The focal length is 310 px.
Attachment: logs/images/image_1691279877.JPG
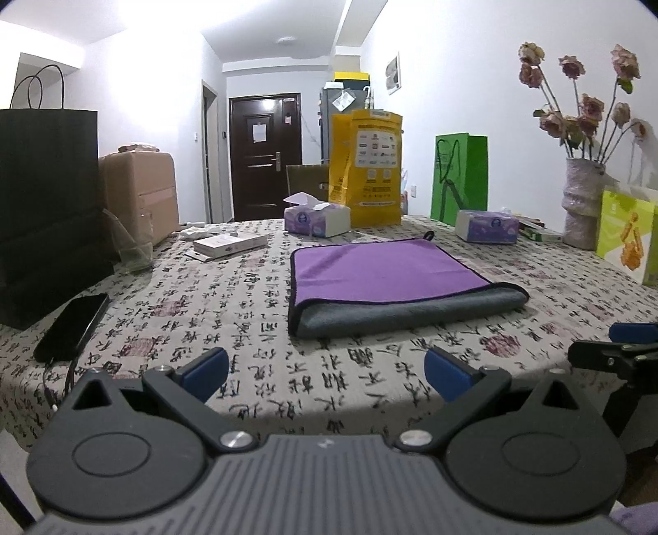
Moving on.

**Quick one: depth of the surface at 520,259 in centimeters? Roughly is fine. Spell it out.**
fifty-two centimetres

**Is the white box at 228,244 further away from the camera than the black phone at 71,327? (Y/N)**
Y

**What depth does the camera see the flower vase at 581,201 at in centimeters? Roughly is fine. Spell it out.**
fifty-seven centimetres

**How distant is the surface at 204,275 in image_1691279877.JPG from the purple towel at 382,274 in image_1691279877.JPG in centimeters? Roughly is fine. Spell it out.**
twenty-eight centimetres

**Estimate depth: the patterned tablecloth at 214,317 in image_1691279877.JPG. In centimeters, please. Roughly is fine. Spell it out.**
thirty-four centimetres

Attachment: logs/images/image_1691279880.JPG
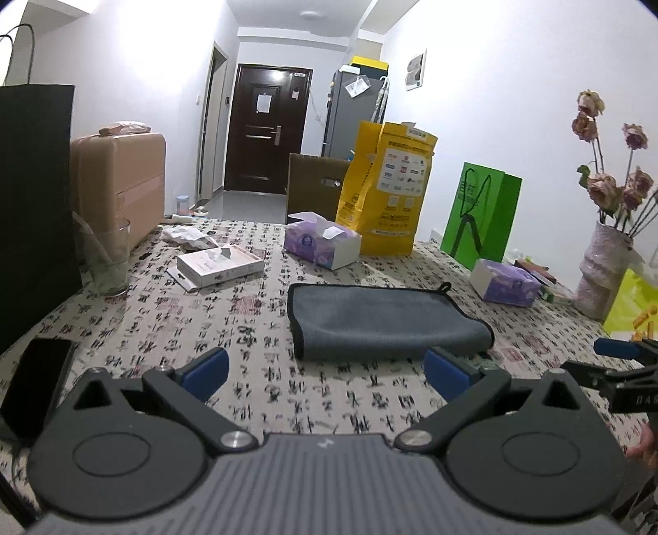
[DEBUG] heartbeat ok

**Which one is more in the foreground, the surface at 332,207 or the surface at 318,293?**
the surface at 318,293

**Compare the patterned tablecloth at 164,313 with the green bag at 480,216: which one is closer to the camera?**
the patterned tablecloth

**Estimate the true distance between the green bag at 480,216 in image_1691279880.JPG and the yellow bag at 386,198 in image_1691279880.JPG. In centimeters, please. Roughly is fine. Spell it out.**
twenty-seven centimetres

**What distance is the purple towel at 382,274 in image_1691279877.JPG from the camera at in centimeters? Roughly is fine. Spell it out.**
forty-five centimetres

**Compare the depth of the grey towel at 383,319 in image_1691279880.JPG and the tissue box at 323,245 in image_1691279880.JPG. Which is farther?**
the tissue box

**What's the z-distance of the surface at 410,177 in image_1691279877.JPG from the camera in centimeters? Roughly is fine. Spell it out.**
two hundred sixteen centimetres

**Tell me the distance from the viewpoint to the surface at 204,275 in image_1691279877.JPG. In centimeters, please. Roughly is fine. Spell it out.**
forty-seven centimetres

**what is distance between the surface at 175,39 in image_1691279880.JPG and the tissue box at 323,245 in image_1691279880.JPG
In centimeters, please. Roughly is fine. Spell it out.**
two hundred eighty centimetres

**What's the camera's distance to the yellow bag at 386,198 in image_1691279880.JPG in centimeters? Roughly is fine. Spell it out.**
sixty-two centimetres

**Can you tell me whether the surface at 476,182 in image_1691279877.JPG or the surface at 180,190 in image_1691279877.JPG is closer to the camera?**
the surface at 476,182 in image_1691279877.JPG

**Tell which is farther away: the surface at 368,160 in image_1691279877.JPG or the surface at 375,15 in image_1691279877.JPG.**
the surface at 375,15 in image_1691279877.JPG

